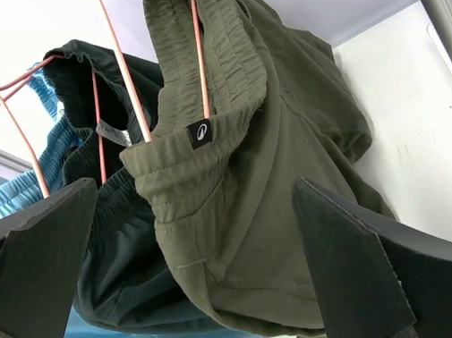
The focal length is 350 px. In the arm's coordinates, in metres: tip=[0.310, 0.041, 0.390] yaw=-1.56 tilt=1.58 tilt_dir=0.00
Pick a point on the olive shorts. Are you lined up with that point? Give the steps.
Olive shorts: pixel (264, 155)
Going straight down, the gripper lands at: (438, 333)
Error right in the image ≈ -0.012 m
Error up in the image ≈ 0.077 m
Image right, in the arm's axes = (cos(yaw), sin(yaw)) = (cos(-1.56), sin(-1.56)) = (0.011, -1.000)
Image up, in the arm's axes = (-sin(yaw), cos(yaw)) = (1.000, 0.011)
Move = error right × image right + error up × image up = -0.012 × (0.011, -1.000) + 0.077 × (1.000, 0.011) = (0.077, 0.013) m
Goal = tip + move = (0.310, 0.041) + (0.077, 0.013) = (0.387, 0.054) m
Distance to move = √(0.077² + 0.013²) = 0.078 m
Lined up (within 0.02 m)? 0.078 ≥ 0.02, so no
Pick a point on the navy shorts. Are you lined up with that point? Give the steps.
Navy shorts: pixel (122, 263)
Going straight down, the gripper lands at: (438, 333)
Error right in the image ≈ -0.146 m
Error up in the image ≈ 0.028 m
Image right, in the arm's axes = (cos(yaw), sin(yaw)) = (cos(-1.56), sin(-1.56)) = (0.011, -1.000)
Image up, in the arm's axes = (-sin(yaw), cos(yaw)) = (1.000, 0.011)
Move = error right × image right + error up × image up = -0.146 × (0.011, -1.000) + 0.028 × (1.000, 0.011) = (0.026, 0.146) m
Goal = tip + move = (0.310, 0.041) + (0.026, 0.146) = (0.336, 0.187) m
Distance to move = √(0.026² + 0.146²) = 0.148 m
Lined up (within 0.02 m)? 0.148 ≥ 0.02, so no
